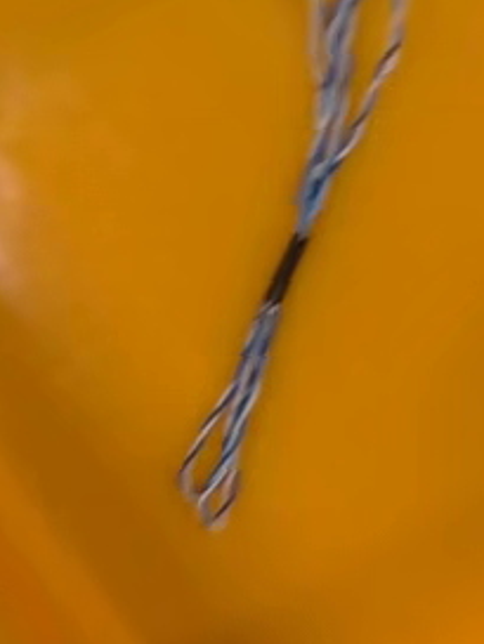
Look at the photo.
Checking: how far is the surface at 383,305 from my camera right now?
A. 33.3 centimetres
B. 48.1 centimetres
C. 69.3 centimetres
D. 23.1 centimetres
D.
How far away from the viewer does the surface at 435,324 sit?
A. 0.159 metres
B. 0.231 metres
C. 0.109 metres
B.
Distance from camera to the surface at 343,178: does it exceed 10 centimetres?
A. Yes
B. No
A.
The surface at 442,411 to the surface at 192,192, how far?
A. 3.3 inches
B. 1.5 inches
A.
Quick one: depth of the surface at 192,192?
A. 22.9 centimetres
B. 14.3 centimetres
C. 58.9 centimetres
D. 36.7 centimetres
A.
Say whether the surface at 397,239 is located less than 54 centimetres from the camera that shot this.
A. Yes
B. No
A.
